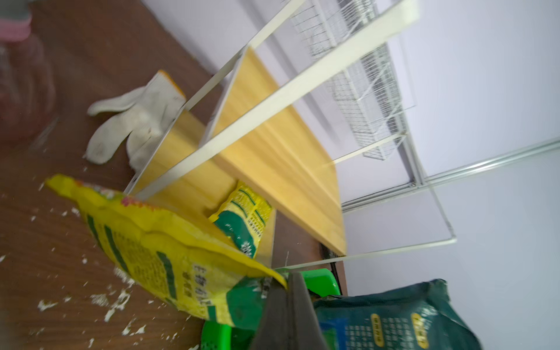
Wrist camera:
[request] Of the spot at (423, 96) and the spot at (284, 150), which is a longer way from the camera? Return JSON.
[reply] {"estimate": "spot at (423, 96)"}
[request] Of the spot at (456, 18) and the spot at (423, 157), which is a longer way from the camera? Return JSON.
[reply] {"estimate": "spot at (423, 157)"}
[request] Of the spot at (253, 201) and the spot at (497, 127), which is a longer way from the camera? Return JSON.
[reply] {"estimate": "spot at (497, 127)"}
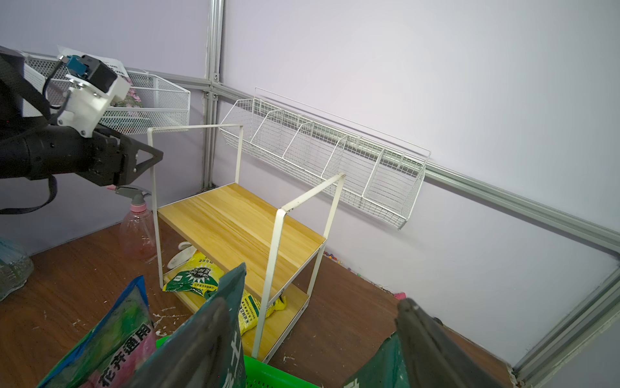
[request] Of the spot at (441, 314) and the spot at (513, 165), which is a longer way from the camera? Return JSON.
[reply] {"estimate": "spot at (441, 314)"}
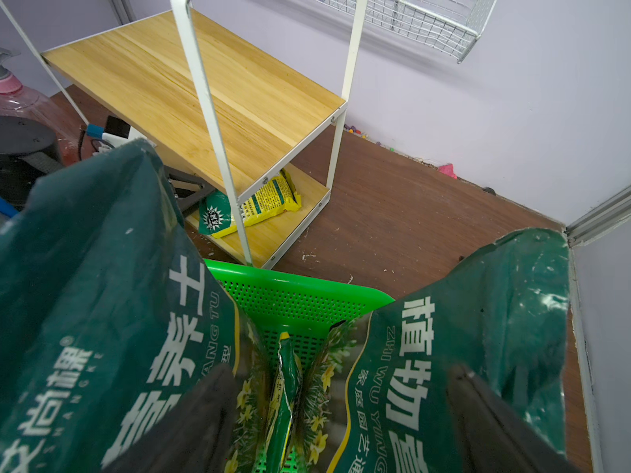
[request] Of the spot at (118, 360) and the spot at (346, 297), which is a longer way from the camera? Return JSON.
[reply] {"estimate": "spot at (346, 297)"}
